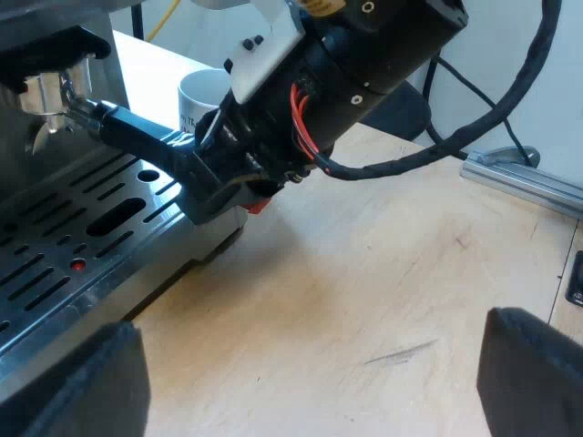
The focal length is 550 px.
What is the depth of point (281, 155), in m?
0.32
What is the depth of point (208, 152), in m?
0.32
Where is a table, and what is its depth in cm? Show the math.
Location: (383, 273)
Opposite edges: (160, 298), (554, 298)
Apparent size = 554 - 160 = 394 px
Actual size ≈ 34.6 cm
Distance from the camera = focal length × actual size / apparent size = 550 × 34.6 / 394 = 48.3 cm
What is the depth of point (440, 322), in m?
0.47
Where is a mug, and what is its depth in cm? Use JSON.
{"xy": [200, 91], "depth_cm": 56.5}
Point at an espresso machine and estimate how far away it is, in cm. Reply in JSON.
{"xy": [55, 45], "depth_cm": 34.6}
